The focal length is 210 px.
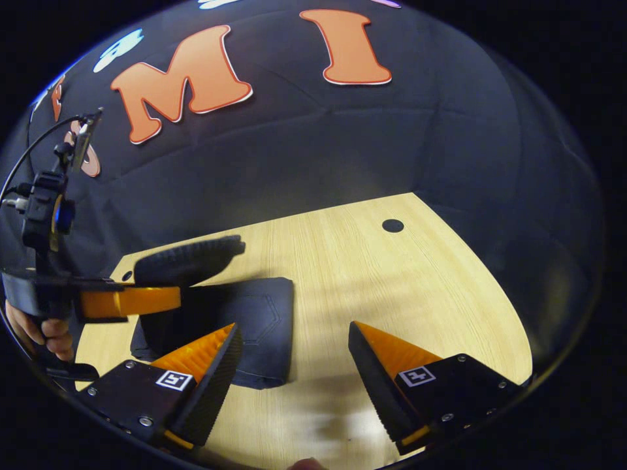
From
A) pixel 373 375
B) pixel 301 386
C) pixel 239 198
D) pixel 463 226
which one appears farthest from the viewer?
pixel 463 226

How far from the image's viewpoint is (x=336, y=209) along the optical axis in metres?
0.59

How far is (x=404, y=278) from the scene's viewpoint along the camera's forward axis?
35.8cm

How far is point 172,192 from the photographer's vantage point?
1.600 feet

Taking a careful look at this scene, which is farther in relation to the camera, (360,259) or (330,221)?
(330,221)

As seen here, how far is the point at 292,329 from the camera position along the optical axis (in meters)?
0.30

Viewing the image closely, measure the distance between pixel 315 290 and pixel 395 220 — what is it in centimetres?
29.1

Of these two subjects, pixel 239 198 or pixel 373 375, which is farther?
pixel 239 198

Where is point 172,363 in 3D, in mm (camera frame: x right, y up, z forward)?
(-73, -79, 73)

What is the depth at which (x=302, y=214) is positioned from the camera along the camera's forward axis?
600 millimetres

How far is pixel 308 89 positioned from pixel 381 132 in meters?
0.20

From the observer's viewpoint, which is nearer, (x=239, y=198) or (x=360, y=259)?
(x=360, y=259)

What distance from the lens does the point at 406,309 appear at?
30.4cm

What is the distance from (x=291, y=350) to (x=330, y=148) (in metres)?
0.47

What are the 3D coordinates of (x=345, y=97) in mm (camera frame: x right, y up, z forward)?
(81, 339, 362)

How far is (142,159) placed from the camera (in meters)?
0.39

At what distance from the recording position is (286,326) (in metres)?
0.29

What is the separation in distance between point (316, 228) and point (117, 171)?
25.18 inches

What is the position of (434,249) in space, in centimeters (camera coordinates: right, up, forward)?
(26.6, -3.4, 40.3)

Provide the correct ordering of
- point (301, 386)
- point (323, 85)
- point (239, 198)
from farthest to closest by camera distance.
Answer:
1. point (239, 198)
2. point (323, 85)
3. point (301, 386)

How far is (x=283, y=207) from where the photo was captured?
0.58 metres

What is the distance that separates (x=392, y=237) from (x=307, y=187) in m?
0.25

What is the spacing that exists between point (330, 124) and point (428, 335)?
1.640 ft
